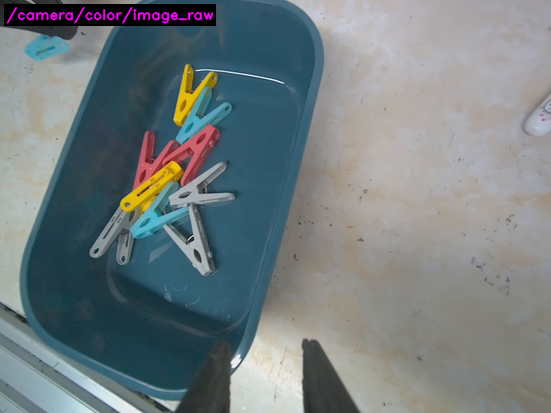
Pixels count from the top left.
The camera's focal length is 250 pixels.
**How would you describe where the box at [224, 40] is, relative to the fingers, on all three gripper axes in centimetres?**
left by 4.3 cm, up by 10.4 cm, forward by 20.3 cm

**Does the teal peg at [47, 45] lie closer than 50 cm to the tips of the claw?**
yes

